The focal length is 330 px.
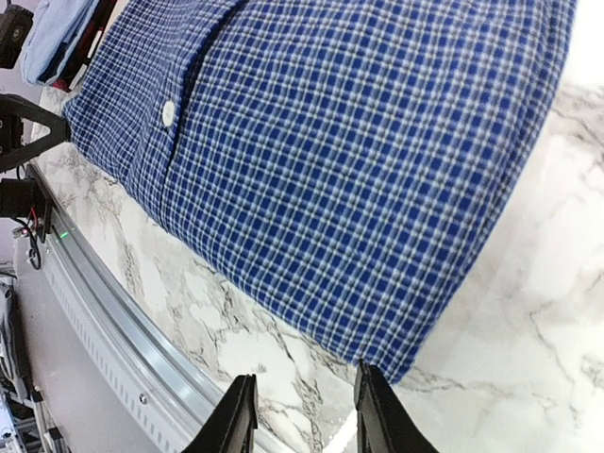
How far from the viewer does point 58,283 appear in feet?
1.14

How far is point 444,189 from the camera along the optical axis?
98mm

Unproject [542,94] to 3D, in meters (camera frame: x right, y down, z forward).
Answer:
(0.089, -0.047, 0.087)

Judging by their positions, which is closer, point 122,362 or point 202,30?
point 202,30

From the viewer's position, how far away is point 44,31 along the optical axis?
0.28m

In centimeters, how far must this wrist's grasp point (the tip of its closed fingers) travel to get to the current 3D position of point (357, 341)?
3.2

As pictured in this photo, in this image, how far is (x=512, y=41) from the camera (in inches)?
3.26

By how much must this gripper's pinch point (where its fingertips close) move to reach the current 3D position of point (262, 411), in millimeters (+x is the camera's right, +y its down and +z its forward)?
(-19, 54, 69)

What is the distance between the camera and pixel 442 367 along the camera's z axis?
0.12 metres

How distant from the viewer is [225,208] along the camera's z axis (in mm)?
137

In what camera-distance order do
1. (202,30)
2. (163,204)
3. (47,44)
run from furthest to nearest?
(47,44), (163,204), (202,30)

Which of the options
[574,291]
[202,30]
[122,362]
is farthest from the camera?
[122,362]

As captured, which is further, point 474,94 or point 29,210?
point 29,210

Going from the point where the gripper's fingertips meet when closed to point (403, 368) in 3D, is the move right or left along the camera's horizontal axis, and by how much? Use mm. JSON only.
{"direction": "right", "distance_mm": 40}

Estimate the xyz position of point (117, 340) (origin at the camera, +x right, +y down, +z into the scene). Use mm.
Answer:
(-160, 105, 252)

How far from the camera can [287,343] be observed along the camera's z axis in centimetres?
15.5

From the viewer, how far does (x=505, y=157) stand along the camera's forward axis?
0.294 feet

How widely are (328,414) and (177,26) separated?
0.22 meters

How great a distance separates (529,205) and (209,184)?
13.2 centimetres

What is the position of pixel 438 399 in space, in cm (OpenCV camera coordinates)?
(6.1, 7.4, 11.5)

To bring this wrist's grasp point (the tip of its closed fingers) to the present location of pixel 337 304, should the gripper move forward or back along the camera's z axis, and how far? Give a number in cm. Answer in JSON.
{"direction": "forward", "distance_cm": 2.4}

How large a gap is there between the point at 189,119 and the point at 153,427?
25.4 cm

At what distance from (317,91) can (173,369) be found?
0.20 m

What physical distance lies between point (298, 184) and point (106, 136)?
15.0 centimetres

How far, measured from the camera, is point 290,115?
123 mm

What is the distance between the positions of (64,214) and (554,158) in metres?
0.44
